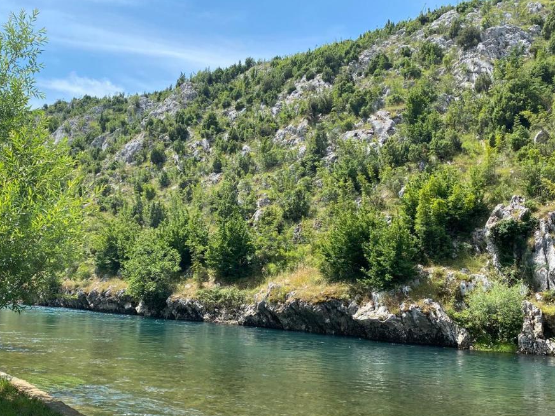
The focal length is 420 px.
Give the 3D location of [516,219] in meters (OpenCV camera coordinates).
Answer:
(27.19, 1.51, 50.36)

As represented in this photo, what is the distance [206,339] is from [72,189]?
34459 millimetres

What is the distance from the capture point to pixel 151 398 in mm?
17084

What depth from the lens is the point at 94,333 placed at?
133 feet

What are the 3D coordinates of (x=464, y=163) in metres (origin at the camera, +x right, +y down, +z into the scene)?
(32.02, -7.51, 75.54)

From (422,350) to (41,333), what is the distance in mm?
37018

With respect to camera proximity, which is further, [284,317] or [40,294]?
[284,317]

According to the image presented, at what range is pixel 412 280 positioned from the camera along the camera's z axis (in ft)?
167

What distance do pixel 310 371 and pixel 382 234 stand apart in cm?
3048

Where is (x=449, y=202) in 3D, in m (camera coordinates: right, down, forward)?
(22.24, -0.55, 56.82)

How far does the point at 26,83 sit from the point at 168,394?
1391 centimetres

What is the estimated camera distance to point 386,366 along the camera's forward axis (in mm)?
30229

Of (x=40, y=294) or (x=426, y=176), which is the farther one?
(x=426, y=176)

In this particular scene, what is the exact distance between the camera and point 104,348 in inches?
1213

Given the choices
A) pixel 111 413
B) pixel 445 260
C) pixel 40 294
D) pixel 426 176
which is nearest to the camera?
pixel 40 294

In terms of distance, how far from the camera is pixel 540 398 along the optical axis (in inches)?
857

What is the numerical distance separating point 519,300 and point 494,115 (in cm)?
4691

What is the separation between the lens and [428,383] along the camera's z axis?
24511mm

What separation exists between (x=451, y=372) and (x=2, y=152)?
29.3m

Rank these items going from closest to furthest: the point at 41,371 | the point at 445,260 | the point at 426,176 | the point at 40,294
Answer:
the point at 40,294
the point at 41,371
the point at 445,260
the point at 426,176

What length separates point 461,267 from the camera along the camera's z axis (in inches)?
2054

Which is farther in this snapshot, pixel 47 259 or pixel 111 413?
pixel 111 413

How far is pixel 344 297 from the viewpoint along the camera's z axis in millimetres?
53731
